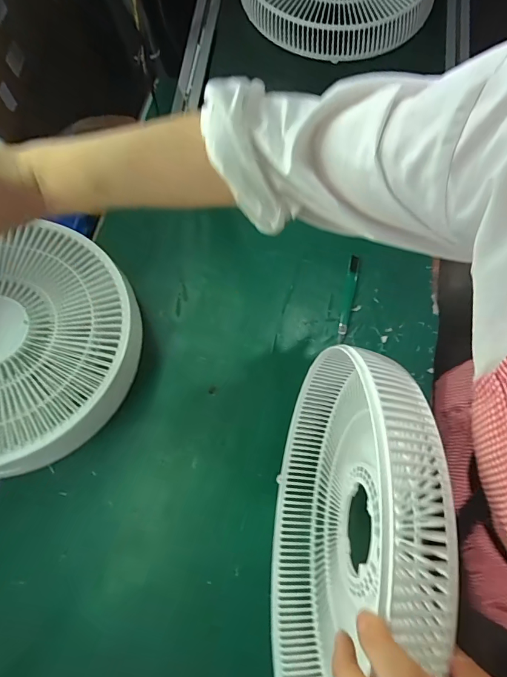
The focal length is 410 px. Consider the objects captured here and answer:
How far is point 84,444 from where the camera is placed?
2.083 ft

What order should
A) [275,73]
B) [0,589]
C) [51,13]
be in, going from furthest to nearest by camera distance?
[51,13] → [275,73] → [0,589]

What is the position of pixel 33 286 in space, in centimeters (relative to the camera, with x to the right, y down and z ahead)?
(-29.3, -7.3, 63.3)

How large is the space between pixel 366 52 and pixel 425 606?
81.2 centimetres

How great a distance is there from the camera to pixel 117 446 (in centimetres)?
63.2

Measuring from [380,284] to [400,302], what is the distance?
1.79 inches

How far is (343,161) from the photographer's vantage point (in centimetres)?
28.0

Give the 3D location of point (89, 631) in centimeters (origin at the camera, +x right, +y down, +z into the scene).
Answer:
(-19.6, 36.8, 56.0)

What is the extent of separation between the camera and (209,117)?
31.5 centimetres

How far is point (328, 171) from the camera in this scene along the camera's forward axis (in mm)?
294

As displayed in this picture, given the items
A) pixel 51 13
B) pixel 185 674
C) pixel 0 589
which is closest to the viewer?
pixel 185 674

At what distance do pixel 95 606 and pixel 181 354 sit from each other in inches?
13.67

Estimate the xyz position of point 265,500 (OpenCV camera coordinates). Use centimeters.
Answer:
(2.3, 22.1, 56.6)

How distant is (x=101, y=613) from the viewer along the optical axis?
1.860ft

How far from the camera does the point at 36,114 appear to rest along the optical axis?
57.06 inches

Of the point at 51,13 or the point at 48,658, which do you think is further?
the point at 51,13

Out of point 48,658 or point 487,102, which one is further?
point 48,658

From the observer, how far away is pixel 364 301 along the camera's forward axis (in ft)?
2.172

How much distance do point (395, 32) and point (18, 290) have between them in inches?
28.54

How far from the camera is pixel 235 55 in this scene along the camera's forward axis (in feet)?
2.718

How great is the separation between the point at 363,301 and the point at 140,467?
0.421 meters

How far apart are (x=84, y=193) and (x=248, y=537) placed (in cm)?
45.6

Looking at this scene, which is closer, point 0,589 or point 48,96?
point 0,589
